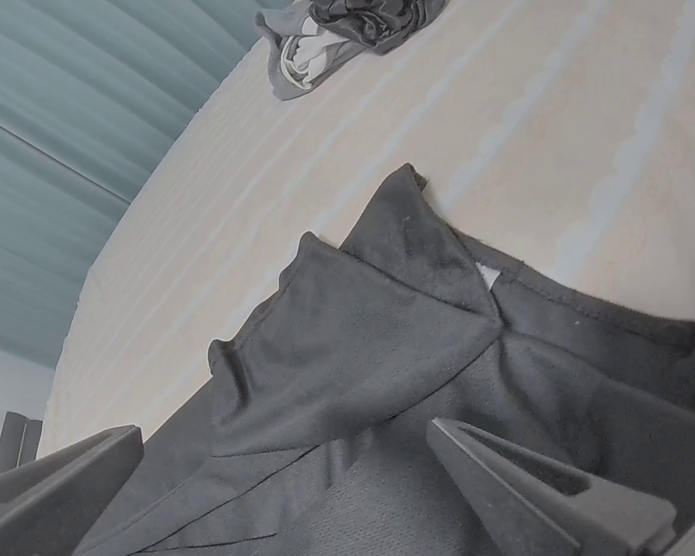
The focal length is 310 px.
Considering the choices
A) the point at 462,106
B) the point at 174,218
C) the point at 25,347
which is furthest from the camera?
the point at 25,347

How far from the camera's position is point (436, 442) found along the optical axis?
0.315ft

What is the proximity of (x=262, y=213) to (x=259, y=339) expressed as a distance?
15.1cm

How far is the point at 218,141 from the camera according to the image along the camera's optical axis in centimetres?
57.2

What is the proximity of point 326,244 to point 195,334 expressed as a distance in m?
0.18

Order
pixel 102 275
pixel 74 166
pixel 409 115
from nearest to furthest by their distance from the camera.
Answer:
pixel 409 115, pixel 102 275, pixel 74 166

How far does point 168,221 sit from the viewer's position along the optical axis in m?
0.53

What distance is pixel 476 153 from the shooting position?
0.603ft

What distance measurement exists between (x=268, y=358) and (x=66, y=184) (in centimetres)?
171.7

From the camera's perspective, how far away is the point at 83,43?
81.1 cm

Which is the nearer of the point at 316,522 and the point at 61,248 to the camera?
the point at 316,522

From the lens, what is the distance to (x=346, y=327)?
6.84 inches

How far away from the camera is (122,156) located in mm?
1201

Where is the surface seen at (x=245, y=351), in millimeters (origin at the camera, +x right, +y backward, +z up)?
(-73, -213, -54)

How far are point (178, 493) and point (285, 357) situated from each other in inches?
5.57

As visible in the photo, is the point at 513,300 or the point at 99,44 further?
the point at 99,44

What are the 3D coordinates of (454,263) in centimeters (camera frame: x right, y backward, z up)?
(5.3, -15.4, 0.7)

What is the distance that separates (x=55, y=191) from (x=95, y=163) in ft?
0.93

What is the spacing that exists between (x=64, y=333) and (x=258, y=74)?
2170mm

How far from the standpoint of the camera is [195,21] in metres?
1.01

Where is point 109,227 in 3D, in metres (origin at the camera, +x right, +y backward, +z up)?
(-1.293, -1.360, 0.285)

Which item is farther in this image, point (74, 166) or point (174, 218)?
point (74, 166)

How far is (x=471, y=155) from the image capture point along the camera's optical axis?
0.18m
